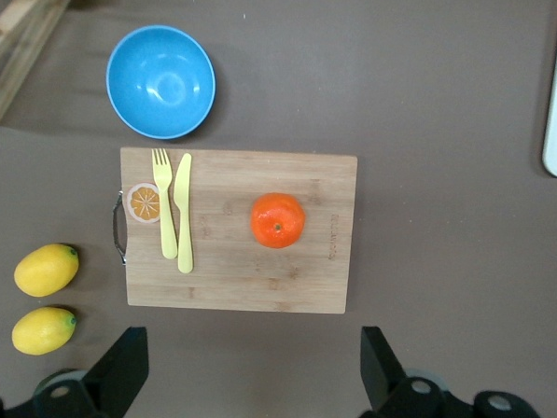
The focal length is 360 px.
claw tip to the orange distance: 29.8 cm.
